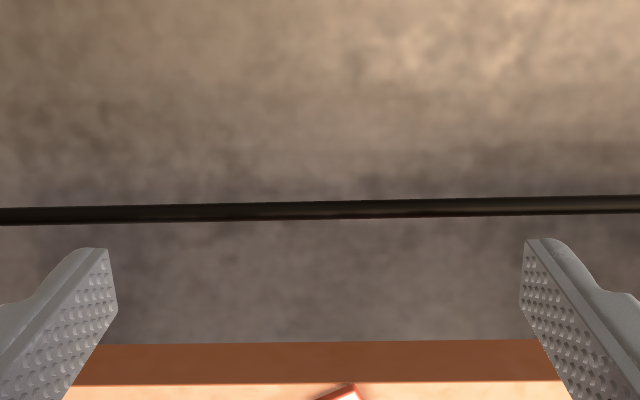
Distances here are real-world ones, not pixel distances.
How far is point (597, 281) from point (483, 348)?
0.899 m

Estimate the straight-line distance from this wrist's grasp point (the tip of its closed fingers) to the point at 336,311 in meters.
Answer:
1.195

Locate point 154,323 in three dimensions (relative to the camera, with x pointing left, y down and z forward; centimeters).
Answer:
(37.8, 28.2, 135.7)

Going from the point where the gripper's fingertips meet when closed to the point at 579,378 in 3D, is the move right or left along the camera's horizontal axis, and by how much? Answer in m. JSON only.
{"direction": "right", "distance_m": 0.054}

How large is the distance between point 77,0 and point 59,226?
473 millimetres

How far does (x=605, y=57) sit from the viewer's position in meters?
1.124

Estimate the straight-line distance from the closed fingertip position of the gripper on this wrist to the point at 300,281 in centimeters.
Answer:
115.9

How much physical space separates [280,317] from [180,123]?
0.485 metres

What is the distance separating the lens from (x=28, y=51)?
3.762ft

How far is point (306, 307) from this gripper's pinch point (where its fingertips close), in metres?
1.191

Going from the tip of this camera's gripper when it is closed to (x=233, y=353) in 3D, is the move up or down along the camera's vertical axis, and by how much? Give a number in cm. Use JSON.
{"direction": "down", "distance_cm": 11.5}

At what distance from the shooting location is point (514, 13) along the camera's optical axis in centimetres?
110.0

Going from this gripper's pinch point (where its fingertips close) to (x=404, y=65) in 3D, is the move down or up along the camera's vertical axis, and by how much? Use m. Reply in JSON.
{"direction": "up", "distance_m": 0.278}

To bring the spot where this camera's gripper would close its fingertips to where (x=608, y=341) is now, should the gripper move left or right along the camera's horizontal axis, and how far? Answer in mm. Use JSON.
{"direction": "right", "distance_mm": 56}

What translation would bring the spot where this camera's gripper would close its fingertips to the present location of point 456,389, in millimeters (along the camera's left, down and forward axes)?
(-112, 133, 320)

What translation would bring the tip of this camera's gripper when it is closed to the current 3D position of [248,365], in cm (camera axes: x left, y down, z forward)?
(6.0, 12.1, 34.7)

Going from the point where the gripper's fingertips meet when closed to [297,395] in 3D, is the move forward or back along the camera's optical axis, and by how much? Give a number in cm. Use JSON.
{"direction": "forward", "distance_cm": 32.6}

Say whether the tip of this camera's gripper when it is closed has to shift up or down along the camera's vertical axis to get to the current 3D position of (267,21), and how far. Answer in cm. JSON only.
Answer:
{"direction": "up", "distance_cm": 35.6}

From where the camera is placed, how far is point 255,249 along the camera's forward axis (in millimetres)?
1285

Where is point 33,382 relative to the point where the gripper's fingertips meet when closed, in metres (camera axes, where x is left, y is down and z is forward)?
(0.056, 0.016, -0.044)
